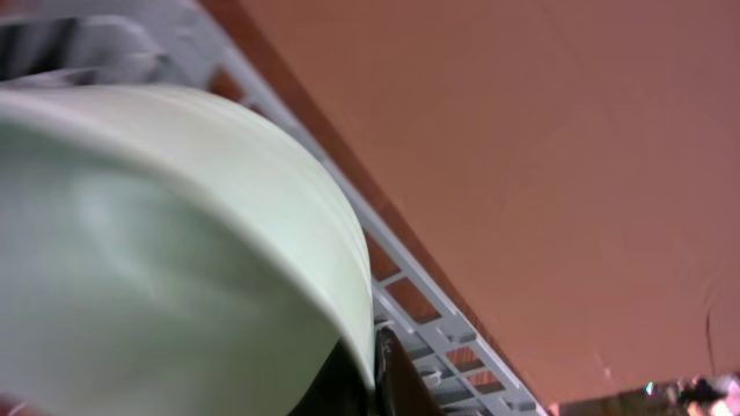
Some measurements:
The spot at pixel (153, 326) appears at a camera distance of 13.3 centimeters.
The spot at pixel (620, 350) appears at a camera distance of 49.6 centimeters.
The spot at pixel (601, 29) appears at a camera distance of 34.5 centimeters.
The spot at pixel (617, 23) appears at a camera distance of 33.9 centimeters.
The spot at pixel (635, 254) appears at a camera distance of 43.4 centimeters.
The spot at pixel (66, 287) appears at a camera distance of 12.3 centimeters.
